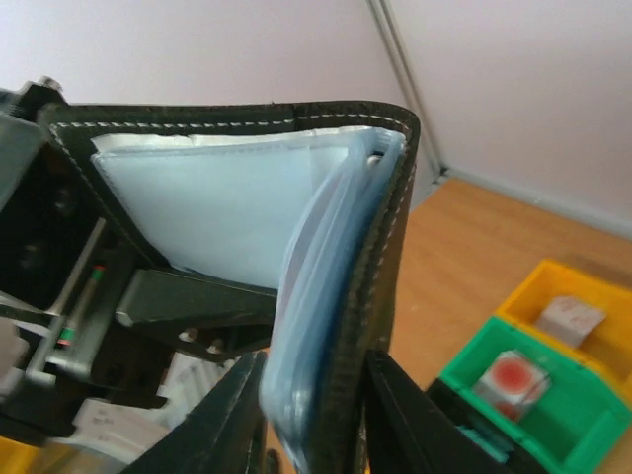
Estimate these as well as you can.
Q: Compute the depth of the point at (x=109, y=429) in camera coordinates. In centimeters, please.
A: Around 45.3 cm.
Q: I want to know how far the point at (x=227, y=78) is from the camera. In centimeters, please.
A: Somewhere near 68.4 cm.
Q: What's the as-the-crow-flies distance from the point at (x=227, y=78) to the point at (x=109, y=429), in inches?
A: Roughly 22.1 in.
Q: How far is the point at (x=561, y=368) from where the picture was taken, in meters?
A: Its depth is about 0.487 m.
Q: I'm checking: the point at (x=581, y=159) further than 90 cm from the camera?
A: No
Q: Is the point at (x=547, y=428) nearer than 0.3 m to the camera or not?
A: No
